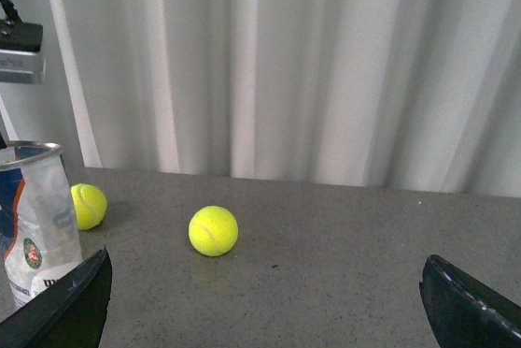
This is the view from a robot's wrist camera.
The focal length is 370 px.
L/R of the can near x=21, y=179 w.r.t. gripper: left
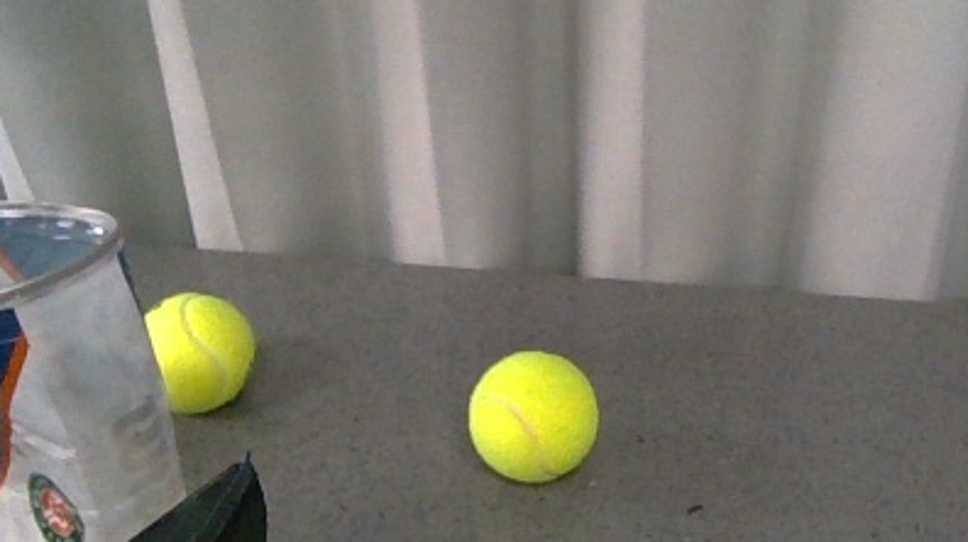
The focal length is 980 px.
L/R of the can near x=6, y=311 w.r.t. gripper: left
